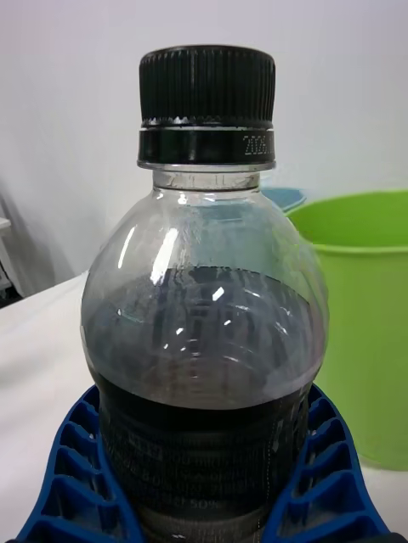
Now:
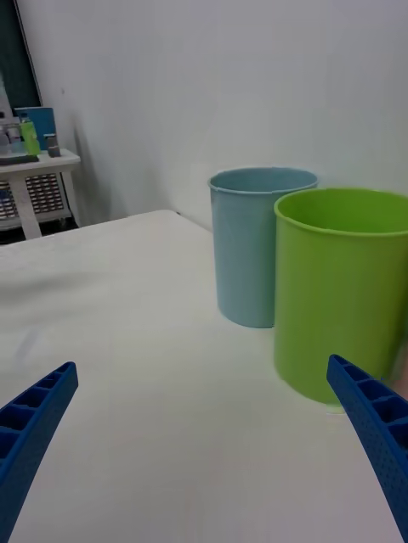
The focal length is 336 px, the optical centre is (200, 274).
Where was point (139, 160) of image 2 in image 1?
[77, 212]
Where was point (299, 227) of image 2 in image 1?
[331, 254]
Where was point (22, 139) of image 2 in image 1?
out of view
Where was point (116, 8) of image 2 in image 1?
[24, 58]
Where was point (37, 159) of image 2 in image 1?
out of view
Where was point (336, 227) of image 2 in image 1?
[341, 244]
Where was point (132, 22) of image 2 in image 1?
[44, 69]
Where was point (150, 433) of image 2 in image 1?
out of view
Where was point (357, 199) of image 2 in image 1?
[360, 207]
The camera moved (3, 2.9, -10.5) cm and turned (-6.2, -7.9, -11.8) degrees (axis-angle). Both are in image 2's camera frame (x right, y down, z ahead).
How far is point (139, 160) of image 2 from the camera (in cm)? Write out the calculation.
In image 1: (77, 212)
Lens distortion: small
Without the rotation = (77, 212) rotated by (6.2, 7.9, 11.8) degrees = (143, 158)
Parallax in x = 143 - 139 = 4 px, too small to triangulate
Depth by eye ≈ 125.2 cm
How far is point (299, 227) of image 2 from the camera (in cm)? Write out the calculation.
In image 1: (331, 254)
Lens distortion: small
Without the rotation = (331, 254) rotated by (6.2, 7.9, 11.8) degrees = (394, 249)
Parallax in x = 394 - 299 = 95 px
Pixels from centre = 394 - 200 = 194 px
Depth = (focal length * move right - pixels from centre * move ahead) / parallax = (336 * 3 - 194 * (-10.5)) / 95 = (1008 - (-2037)) / 95 = 3045 / 95 = 32.1 cm
